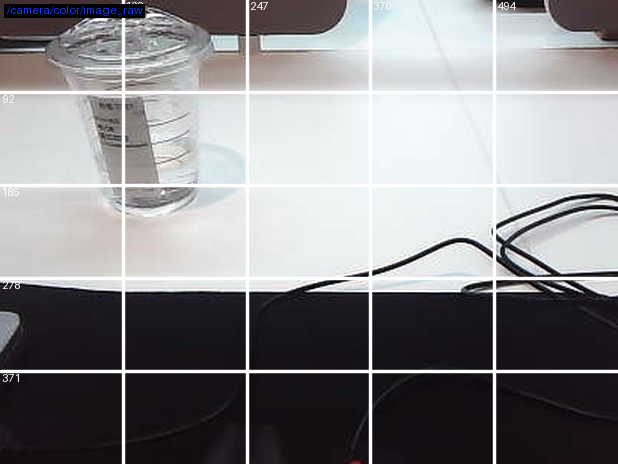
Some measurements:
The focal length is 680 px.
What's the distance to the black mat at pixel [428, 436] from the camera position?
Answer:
~284 millimetres
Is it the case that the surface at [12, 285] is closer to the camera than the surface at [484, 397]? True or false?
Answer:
false
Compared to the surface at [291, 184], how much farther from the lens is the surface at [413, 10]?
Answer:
~368 millimetres
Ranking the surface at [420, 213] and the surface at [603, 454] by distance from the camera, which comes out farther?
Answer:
the surface at [420, 213]
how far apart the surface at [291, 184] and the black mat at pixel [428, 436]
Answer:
~230 millimetres
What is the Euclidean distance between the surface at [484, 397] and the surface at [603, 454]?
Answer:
~50 millimetres
